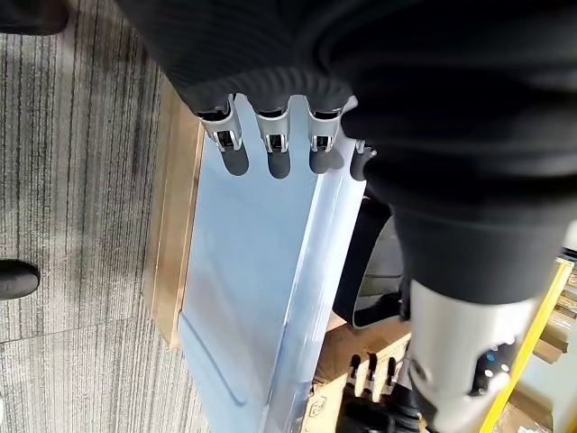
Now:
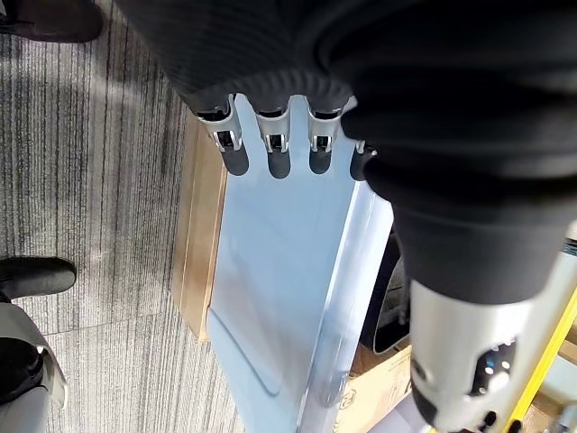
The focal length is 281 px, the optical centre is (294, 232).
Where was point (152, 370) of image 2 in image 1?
[124, 376]
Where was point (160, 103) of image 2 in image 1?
[130, 99]
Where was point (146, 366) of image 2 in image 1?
[117, 373]
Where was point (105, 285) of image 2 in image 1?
[71, 289]
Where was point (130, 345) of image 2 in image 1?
[99, 351]
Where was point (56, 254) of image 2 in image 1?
[17, 257]
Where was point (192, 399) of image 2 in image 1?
[167, 405]
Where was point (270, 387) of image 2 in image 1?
[238, 396]
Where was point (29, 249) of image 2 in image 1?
out of view
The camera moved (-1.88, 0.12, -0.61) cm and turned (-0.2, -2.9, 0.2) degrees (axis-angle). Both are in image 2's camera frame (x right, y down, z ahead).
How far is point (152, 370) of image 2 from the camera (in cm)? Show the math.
Match in image 1: (124, 376)
Lens distortion: small
With the camera's turn undone = (124, 376) rotated by (0.2, 2.9, -0.2) degrees = (144, 371)
Parallax in x = 144 - 152 = -8 px, too small to triangulate
Depth: about 73.4 cm
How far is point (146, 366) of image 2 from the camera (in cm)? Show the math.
Match in image 1: (117, 373)
Lens distortion: small
With the camera's turn undone = (117, 373) rotated by (0.2, 2.9, -0.2) degrees = (137, 368)
Parallax in x = 137 - 146 = -9 px, too small to triangulate
Depth: about 71.9 cm
